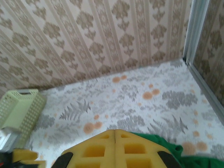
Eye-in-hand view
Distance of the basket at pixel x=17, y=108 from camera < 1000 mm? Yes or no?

yes

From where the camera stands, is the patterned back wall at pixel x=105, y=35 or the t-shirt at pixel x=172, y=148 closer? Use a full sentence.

For the patterned back wall at pixel x=105, y=35 versus the t-shirt at pixel x=172, y=148, closer to the camera is the t-shirt.

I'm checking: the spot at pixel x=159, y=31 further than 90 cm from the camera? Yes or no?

no

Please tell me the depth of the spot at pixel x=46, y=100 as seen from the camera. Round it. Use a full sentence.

The range from the camera to the spot at pixel x=46, y=100 is 71 cm.

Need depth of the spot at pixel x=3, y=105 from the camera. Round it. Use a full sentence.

The spot at pixel x=3, y=105 has a depth from the camera of 69 cm.

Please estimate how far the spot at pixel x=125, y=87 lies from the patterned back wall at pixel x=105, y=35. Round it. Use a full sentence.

The distance from the spot at pixel x=125, y=87 to the patterned back wall at pixel x=105, y=35 is 25 cm.

